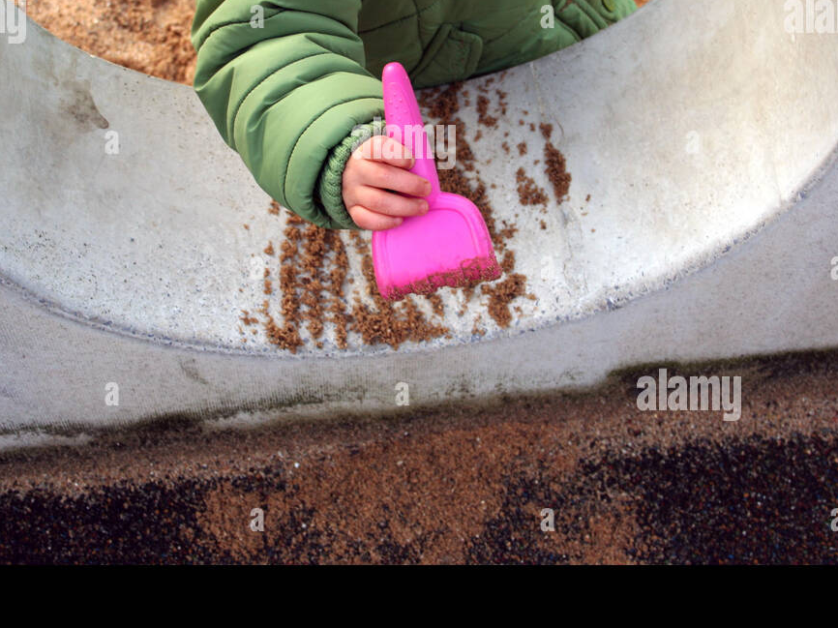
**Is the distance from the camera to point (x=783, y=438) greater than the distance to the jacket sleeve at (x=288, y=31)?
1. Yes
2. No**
1

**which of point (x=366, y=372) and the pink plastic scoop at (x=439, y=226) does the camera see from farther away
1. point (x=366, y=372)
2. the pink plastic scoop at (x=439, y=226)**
1

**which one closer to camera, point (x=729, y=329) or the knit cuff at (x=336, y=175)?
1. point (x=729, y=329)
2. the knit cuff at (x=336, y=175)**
2

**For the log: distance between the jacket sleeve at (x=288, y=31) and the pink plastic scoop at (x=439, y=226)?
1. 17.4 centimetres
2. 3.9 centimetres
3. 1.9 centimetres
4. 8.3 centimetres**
1

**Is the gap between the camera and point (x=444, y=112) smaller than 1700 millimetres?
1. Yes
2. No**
1

